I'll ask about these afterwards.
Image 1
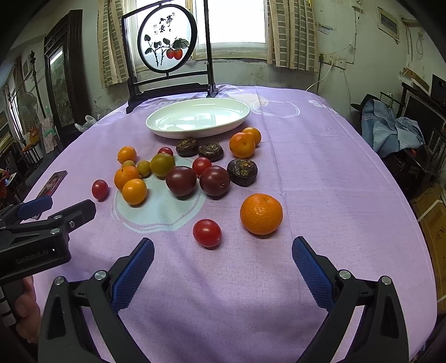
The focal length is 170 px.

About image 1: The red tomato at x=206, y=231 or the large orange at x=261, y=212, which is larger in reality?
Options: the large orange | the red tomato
the large orange
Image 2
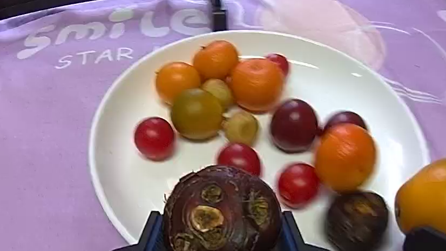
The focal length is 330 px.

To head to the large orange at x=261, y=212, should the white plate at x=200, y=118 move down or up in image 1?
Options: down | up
down
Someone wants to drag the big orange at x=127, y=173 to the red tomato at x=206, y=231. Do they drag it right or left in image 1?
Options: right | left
right
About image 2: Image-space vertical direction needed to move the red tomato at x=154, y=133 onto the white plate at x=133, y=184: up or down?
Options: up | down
down
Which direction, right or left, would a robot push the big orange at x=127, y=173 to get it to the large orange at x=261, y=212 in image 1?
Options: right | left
right
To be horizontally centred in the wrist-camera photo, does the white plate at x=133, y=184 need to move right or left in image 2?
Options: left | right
right
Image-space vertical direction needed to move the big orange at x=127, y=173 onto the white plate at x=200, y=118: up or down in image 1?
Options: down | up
up
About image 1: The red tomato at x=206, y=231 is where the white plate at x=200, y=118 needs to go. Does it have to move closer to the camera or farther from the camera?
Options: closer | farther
closer
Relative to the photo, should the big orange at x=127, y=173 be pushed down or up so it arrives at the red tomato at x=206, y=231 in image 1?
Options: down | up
down
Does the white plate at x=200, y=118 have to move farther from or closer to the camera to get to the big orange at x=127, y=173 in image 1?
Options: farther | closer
closer
